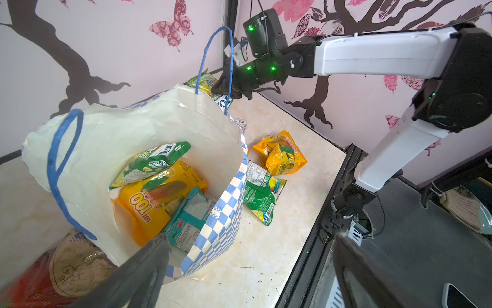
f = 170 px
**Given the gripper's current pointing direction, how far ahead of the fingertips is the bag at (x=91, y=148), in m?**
approximately 0.203 meters

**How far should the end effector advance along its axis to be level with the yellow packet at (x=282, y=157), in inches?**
approximately 15.6 inches

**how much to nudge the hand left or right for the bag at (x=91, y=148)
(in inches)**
left: 10.7 inches

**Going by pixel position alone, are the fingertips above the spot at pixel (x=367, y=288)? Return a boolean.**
true

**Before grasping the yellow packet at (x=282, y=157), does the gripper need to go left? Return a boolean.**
false

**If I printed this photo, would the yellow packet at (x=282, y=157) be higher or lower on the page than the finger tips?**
higher

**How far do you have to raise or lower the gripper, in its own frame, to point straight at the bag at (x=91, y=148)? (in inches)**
down: 1.9 inches

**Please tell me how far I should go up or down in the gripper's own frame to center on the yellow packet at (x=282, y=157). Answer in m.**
down: 0.176 meters

